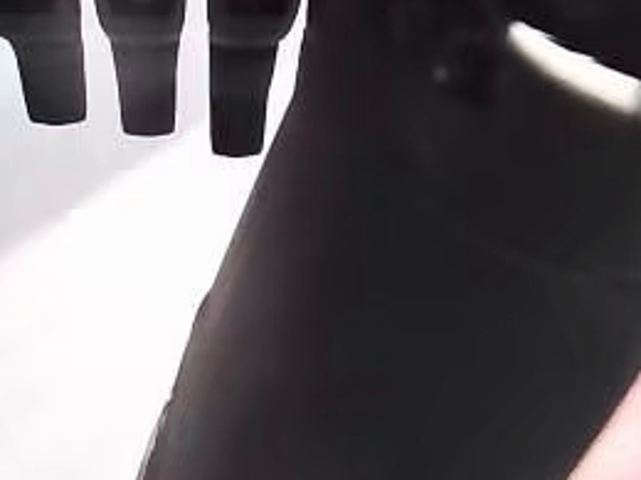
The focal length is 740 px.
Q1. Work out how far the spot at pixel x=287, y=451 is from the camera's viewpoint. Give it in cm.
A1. 7.8 cm or so.

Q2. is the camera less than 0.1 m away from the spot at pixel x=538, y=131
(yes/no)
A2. yes

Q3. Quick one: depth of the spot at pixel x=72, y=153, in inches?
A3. Approximately 46.6 in.

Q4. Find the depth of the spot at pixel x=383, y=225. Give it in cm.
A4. That's 6.2 cm.

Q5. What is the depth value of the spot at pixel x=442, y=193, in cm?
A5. Roughly 5.9 cm from the viewpoint.

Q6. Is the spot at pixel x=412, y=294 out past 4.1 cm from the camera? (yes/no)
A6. yes

